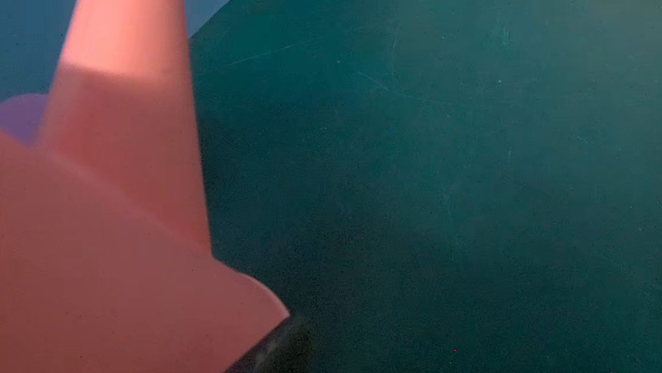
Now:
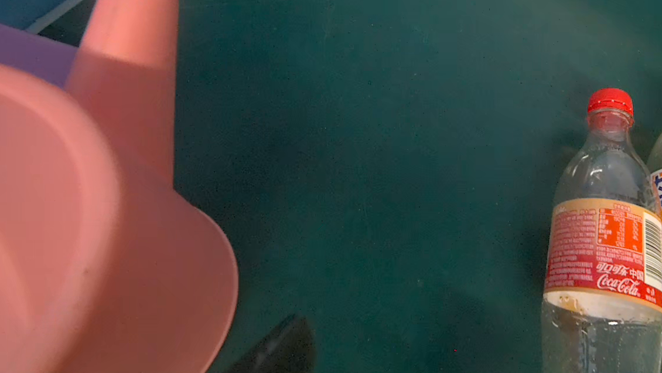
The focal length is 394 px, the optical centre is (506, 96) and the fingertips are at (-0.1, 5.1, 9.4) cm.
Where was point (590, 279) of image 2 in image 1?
out of view
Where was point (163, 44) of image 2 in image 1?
[165, 48]
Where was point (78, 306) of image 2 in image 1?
out of view
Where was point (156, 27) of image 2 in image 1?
[153, 27]
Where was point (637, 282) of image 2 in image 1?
out of view
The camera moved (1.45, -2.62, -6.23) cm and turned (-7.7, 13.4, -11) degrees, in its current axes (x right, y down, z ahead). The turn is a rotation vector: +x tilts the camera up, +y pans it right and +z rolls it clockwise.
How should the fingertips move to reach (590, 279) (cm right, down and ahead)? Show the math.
Match in image 1: out of view, so can't triangulate
Depth: about 18.9 cm
Right of the camera: about 4.0 cm
Down from the camera: about 8.2 cm
Offset = (right, down, depth) - fingertips = (4.0, 8.2, 18.9) - (-0.1, 5.1, 9.4) = (4.1, 3.1, 9.5) cm
Between the fingers? no
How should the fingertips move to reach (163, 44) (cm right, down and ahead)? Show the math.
Match in image 1: (165, 48)
Lens distortion: small
Without the rotation = (165, 48) rotated by (7.7, -13.4, 11) degrees = (-36, -129)
Shift in x = -36 - 163 = -199 px
Pixels from centre = -36 - 506 = -542 px
Depth = (focal length * move right - pixels from centre * move ahead) / shift = (394 * 1.45 - (-542) * (-6.23)) / (-199) = (571.3 - 3376.66) / (-199) = -2805.36 / (-199) = 14.1 cm
Right of the camera = (x - centre x) * depth / focal length = (163 - 506) * 14.1 / 394 = -12.3 cm
Down from the camera = (y - centre y) * depth / focal length = (44 - 96) * 14.1 / 394 = -1.9 cm
Offset = (right, down, depth) - fingertips = (-12.3, -1.9, 14.1) - (-0.1, 5.1, 9.4) = (-12.2, -7.0, 4.7) cm
Between the fingers? no
